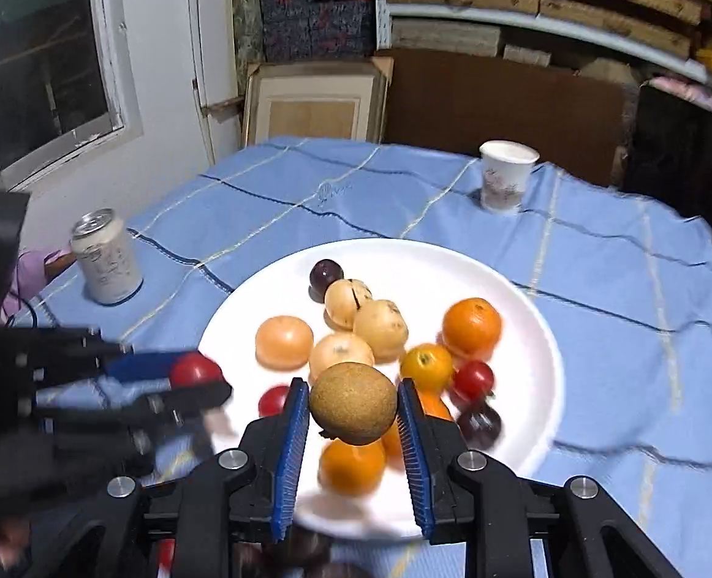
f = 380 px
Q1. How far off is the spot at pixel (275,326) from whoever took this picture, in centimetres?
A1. 26.9 centimetres.

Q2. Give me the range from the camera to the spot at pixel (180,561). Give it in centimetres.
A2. 4.8 centimetres.

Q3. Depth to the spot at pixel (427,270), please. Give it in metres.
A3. 0.336 metres.

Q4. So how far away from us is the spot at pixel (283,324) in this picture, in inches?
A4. 10.6 inches.

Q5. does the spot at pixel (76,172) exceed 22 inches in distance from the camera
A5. Yes.

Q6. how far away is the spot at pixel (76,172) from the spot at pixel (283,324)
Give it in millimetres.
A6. 1265 millimetres.

